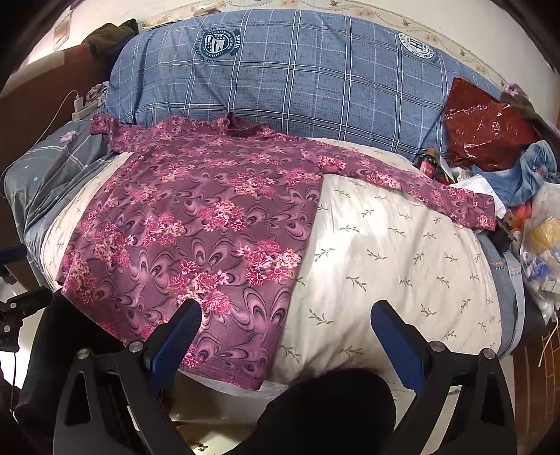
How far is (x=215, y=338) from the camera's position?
0.157 metres

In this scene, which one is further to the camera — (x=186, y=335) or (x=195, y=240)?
(x=195, y=240)

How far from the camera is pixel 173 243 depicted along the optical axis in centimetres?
22.4

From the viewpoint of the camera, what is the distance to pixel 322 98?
0.473m

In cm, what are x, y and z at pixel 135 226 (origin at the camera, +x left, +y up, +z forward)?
(19.5, 1.4, 23.4)

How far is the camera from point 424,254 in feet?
0.741

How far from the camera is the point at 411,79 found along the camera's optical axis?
405mm

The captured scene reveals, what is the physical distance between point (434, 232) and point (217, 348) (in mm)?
302

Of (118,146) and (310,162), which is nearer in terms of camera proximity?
(310,162)

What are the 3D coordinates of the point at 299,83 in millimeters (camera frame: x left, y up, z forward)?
(-42, 406, 461)

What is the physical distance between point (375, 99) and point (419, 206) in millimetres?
371

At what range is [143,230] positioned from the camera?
0.232m

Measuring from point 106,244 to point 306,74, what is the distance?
57.9 cm

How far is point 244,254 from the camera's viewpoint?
0.708ft

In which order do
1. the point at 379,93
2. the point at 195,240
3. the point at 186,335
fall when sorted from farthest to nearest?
the point at 379,93, the point at 195,240, the point at 186,335

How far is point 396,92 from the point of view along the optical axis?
0.433 m

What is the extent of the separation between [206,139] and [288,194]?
306 millimetres
